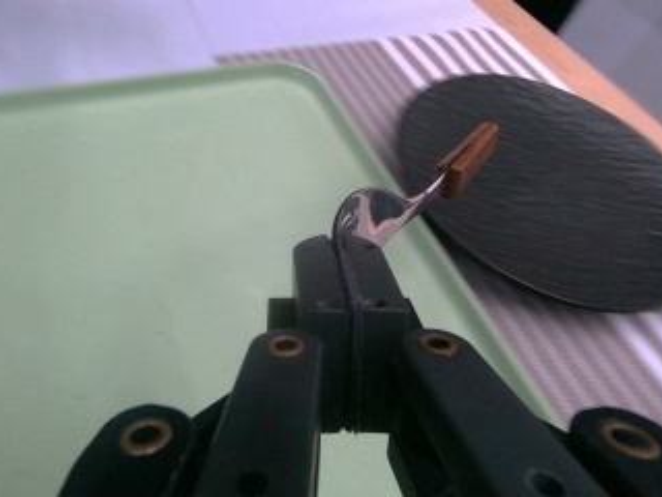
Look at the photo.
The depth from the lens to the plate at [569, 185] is 32.8cm.
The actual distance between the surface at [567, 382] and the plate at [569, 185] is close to 14.9cm.
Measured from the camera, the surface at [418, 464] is 7.0cm away.
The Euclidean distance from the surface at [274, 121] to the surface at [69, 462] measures 23.7cm.
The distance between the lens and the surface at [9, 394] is 18.0cm.
